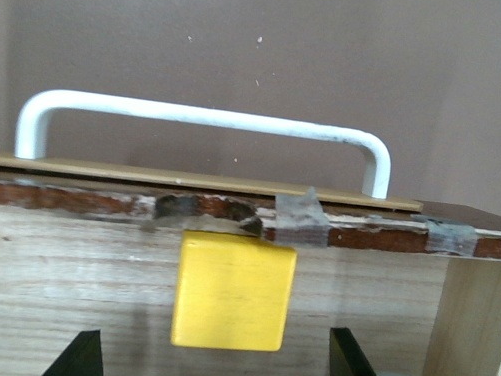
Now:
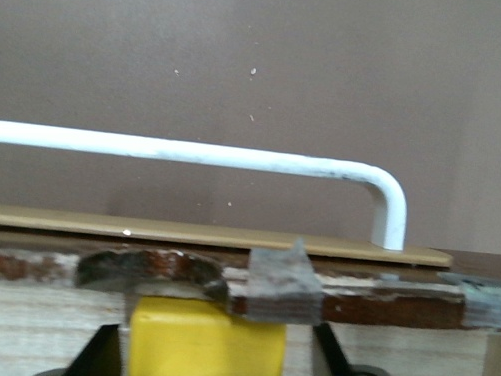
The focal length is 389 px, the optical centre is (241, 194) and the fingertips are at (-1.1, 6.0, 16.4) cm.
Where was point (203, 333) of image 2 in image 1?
[235, 256]
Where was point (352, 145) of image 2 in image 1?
[345, 110]
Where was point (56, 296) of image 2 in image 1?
[107, 234]
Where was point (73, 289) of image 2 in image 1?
[130, 226]
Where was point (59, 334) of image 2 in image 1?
[109, 264]
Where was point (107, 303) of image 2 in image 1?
[148, 240]
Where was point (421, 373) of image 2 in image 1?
[393, 297]
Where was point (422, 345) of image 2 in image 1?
[396, 274]
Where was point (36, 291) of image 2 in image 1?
[91, 229]
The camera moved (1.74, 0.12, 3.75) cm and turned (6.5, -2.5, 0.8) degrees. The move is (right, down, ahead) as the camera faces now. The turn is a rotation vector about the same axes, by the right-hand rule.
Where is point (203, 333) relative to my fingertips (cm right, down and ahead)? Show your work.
Same point in image 1: (235, 256)
Lens distortion: small
Without the rotation = (235, 256) rotated by (-6.5, 2.5, -0.8) degrees = (253, 302)
Parallax in x = 253 - 203 = 50 px
Pixels from centre = 253 - 241 = 12 px
Depth = (focal length * move right - pixels from centre * move ahead) / parallax = (389 * 1.74 - 12 * 3.75) / 50 = (676.86 - 45) / 50 = 631.86 / 50 = 12.6 cm
Right of the camera = (x - centre x) * depth / focal length = (203 - 241) * 12.6 / 389 = -1.2 cm
Down from the camera = (y - centre y) * depth / focal length = (333 - 194) * 12.6 / 389 = 4.5 cm
From the fingertips = (right, down, depth) - fingertips = (-1.2, 4.5, 12.6) - (-1.1, 6.0, 16.4) = (-0.1, -1.5, -3.8) cm
Between the fingers? no
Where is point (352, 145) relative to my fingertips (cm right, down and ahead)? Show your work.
Same point in image 1: (345, 110)
Lens distortion: small
Without the rotation = (345, 110) rotated by (-6.5, 2.5, -0.8) degrees = (360, 153)
Parallax in x = 360 - 352 = 8 px, too small to triangulate
Depth ≈ 28.9 cm
Right of the camera = (x - centre x) * depth / focal length = (352 - 241) * 28.9 / 389 = 8.2 cm
Down from the camera = (y - centre y) * depth / focal length = (145 - 194) * 28.9 / 389 = -3.6 cm
From the fingertips = (right, down, depth) - fingertips = (8.2, -3.6, 28.9) - (-1.1, 6.0, 16.4) = (9.3, -9.6, 12.5) cm
Between the fingers? no
